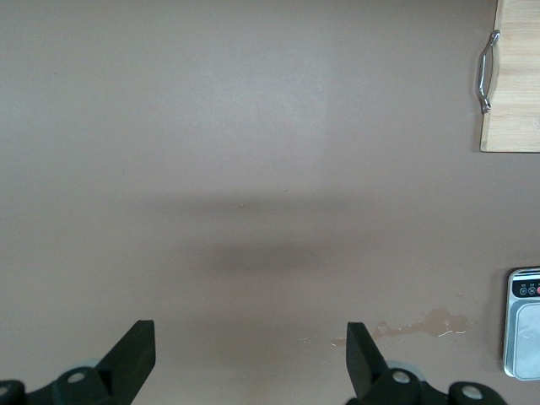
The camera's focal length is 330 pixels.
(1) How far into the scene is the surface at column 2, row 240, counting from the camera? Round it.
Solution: 53 cm
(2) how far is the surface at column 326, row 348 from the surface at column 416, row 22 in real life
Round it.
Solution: 55 cm
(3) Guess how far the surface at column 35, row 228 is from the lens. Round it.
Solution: 53 cm
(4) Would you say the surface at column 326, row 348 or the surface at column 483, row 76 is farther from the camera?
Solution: The surface at column 326, row 348
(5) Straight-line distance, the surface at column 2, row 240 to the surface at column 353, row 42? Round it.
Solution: 64 cm
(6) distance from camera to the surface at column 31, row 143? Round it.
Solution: 50 cm
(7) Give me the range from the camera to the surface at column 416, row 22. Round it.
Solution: 48 cm
